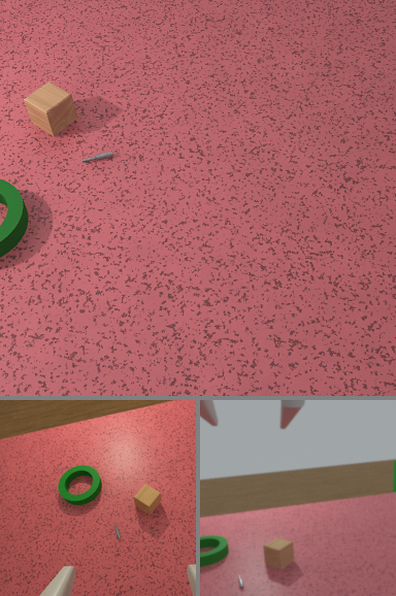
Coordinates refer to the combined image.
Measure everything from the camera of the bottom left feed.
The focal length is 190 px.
How far does the TCP still need to travel forward to reach the level of the block? Answer in a sentence. Answer: To be level with the block, the gripper must still advance 29.4 centimetres.
Sideways, where's the block compared to the fingertips? Answer in a sentence. Answer: The TCP must translate sideways to align with the block, by 4.2 centimetres to the right.
Work out how far left or right the plug is from the claw. Answer in a sentence. Answer: Relative to the jaws, the side-to-side position of the plug is 2.6 centimetres to the left.
How far ahead of the fingertips, along the gripper's axis, is the plug? Answer in a sentence. Answer: The gripper's remaining advance to be level with the plug is 26.9 centimetres.
